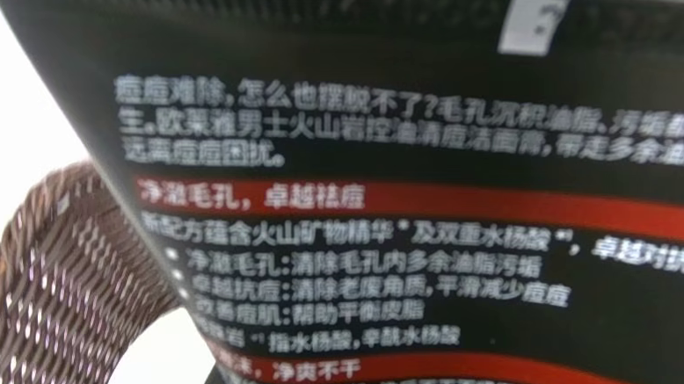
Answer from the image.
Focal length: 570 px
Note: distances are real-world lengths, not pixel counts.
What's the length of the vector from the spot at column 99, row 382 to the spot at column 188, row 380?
1.8 inches
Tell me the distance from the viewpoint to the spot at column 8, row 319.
9.5 inches
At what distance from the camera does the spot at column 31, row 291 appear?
9.9 inches
